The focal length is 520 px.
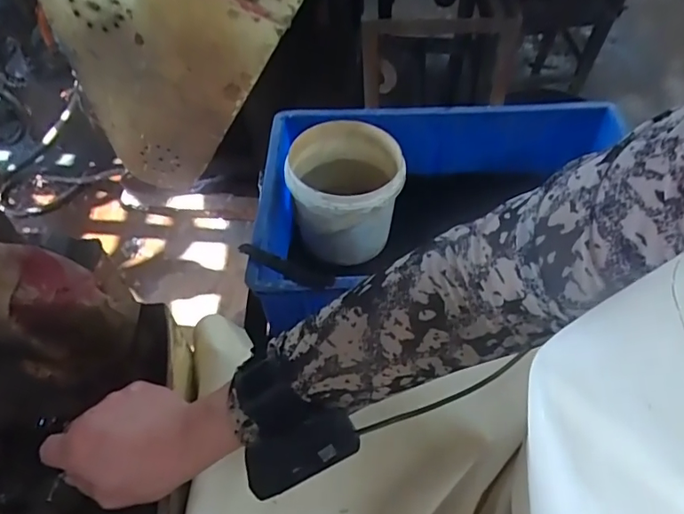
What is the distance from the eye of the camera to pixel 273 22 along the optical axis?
119.2cm

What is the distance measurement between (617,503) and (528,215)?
0.463ft

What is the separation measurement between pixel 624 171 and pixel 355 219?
1.483 ft

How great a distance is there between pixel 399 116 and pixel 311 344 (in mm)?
549

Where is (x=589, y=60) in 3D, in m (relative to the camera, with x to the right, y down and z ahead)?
(0.899, -0.715, 1.884)

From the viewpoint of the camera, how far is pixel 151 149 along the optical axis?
1474 mm

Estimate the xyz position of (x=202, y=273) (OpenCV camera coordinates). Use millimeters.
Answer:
(-434, 51, 1607)

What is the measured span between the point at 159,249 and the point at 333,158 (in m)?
1.056

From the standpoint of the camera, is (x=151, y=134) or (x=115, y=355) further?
(x=151, y=134)

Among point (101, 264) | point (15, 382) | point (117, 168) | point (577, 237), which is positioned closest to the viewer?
point (577, 237)

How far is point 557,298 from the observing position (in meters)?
0.264

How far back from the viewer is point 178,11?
3.688 feet

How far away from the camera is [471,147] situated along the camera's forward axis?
0.850 m

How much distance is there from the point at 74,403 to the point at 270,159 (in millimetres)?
397

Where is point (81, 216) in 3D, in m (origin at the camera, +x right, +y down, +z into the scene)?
(-0.888, -0.138, 1.765)

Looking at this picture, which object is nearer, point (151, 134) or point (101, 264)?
point (101, 264)

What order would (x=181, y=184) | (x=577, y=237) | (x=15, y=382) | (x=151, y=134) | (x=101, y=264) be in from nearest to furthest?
(x=577, y=237) → (x=15, y=382) → (x=101, y=264) → (x=151, y=134) → (x=181, y=184)

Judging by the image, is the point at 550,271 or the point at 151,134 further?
the point at 151,134

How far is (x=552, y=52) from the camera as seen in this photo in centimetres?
227.5

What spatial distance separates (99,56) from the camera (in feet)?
4.070

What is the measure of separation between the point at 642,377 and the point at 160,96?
1348mm

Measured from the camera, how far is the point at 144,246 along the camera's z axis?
5.469 ft

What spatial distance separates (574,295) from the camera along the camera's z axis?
0.258m
